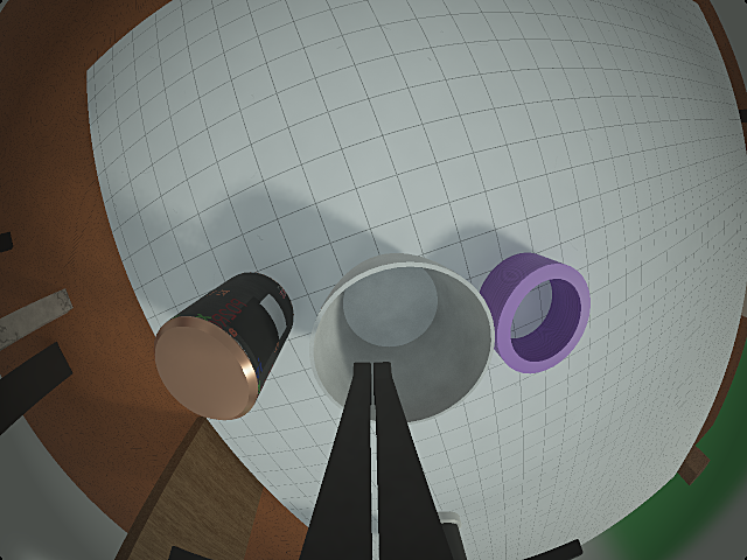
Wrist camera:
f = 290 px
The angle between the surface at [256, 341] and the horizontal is 90 degrees.
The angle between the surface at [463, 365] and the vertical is 4 degrees.
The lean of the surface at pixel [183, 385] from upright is 90 degrees.
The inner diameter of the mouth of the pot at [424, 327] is 106 mm.
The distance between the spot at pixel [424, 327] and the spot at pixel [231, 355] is 168 mm.
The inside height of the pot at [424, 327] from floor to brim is 88 mm.
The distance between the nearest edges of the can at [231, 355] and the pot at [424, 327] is 29 mm.
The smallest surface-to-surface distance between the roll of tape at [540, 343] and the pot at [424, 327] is 27 mm.
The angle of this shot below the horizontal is 74 degrees.
